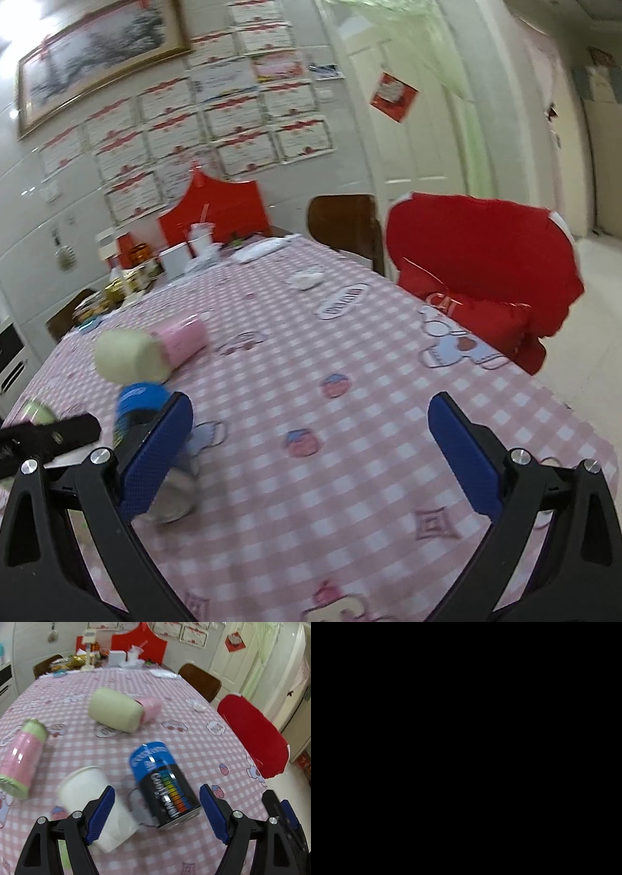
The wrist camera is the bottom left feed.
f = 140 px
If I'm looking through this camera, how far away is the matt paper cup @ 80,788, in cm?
12.0 cm

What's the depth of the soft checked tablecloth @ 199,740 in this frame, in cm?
32.6 cm

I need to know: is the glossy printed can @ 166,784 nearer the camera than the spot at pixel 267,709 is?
Yes

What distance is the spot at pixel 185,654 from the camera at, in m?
1.054 m

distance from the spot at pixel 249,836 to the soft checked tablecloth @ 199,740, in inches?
11.4 in

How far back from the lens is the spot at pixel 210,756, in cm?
29.6 cm

